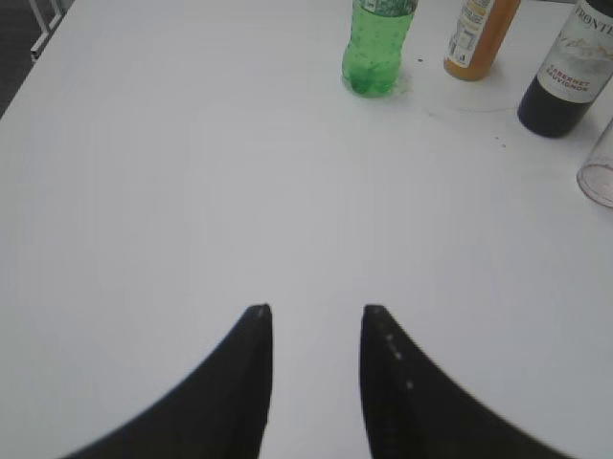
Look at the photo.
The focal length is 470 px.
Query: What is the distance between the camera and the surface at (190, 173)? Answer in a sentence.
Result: The surface at (190, 173) is at a depth of 0.396 m.
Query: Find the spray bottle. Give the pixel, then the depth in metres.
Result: I don't see any spray bottle in this image.
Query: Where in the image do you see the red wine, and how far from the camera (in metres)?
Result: (567, 71), 0.393 m
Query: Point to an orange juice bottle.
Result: (476, 38)
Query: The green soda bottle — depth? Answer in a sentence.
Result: The distance from the camera to the green soda bottle is 0.431 m.
